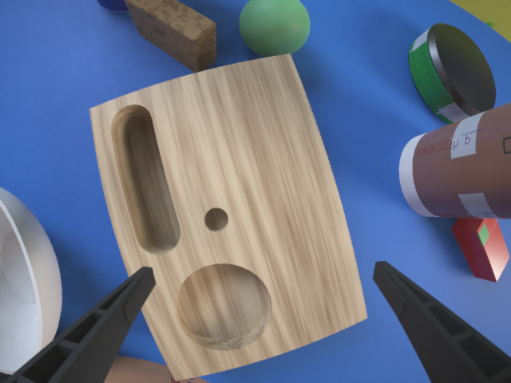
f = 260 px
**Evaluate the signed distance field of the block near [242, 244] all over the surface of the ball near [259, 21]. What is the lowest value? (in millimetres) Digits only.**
11

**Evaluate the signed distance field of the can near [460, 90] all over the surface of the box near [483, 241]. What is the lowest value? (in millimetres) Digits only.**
65

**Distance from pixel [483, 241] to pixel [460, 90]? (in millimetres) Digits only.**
111

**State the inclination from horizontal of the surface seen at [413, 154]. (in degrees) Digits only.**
89

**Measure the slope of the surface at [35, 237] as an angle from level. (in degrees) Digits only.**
81

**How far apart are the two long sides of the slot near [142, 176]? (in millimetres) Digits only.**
21

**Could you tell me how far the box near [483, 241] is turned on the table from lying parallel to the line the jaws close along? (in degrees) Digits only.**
51

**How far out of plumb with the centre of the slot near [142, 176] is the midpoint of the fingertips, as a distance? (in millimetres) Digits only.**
61

